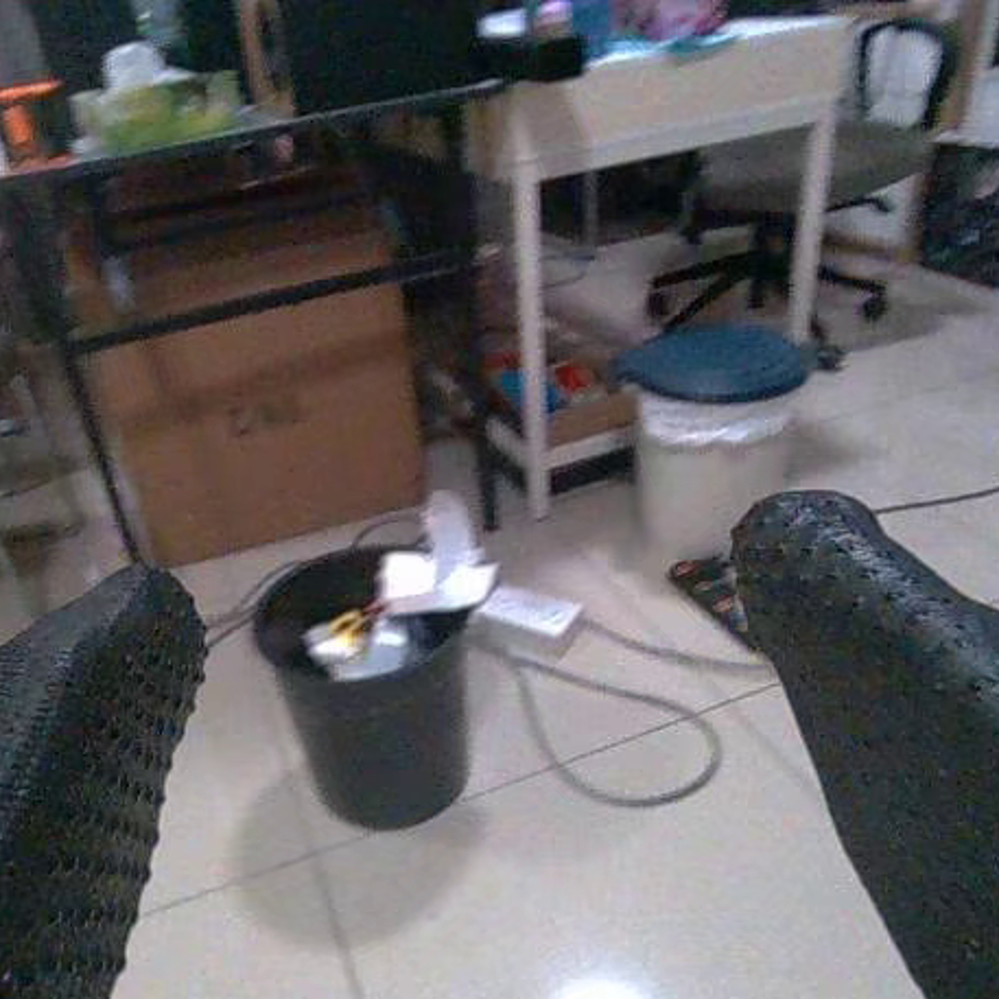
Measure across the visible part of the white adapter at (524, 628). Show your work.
Real size ≈ 9.0 cm
Endpoints: (519, 649), (533, 592)
Apparent size = √((533 − 519)² + (649 − 592)²) = 59 px
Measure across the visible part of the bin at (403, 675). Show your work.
Real size ≈ 20.0 cm
Endpoints: (293, 722), (464, 650)
Apparent size = √((464 − 293)² + (722 − 650)²) = 186 px
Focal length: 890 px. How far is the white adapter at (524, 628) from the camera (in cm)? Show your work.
Distance from the camera = focal length × real size / apparent size = 890 × 9.0 / 59 = 135.8 cm
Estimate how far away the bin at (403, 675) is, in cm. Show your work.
Distance from the camera = focal length × real size / apparent size = 890 × 20.0 / 186 = 95.7 cm
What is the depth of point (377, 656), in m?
0.962
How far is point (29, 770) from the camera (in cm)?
6.4
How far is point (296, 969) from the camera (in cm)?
91.5
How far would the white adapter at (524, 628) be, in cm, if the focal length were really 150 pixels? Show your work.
Distance from the camera = focal length × real size / apparent size = 150 × 9.0 / 59 = 22.9 cm
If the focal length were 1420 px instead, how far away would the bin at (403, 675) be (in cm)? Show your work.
Distance from the camera = focal length × real size / apparent size = 1420 × 20.0 / 186 = 152.7 cm
